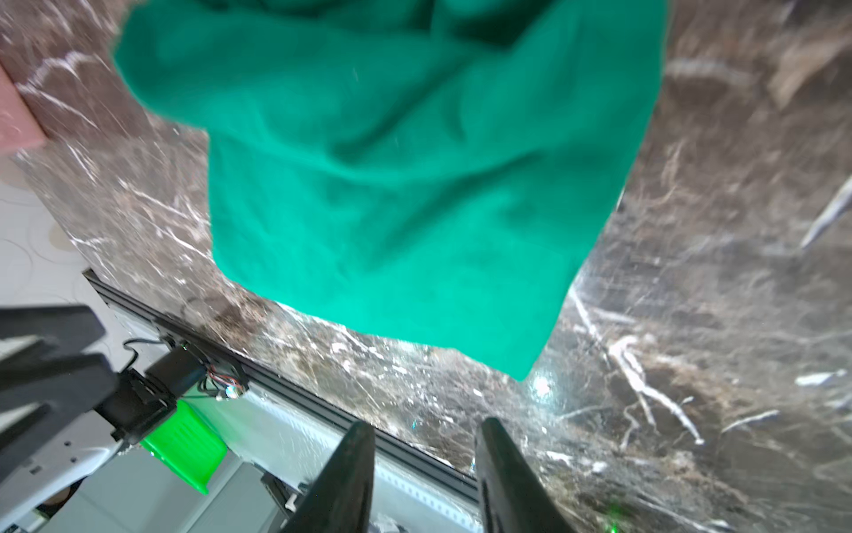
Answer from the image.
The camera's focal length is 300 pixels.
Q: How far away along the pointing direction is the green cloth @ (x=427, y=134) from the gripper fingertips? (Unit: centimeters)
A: 3.6 centimeters
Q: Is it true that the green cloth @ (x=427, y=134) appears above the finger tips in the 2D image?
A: Yes
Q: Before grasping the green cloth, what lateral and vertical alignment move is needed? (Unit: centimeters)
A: Right: 0.0 centimeters, up: 8.0 centimeters
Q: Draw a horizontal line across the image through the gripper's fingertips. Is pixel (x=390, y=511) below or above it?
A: Below
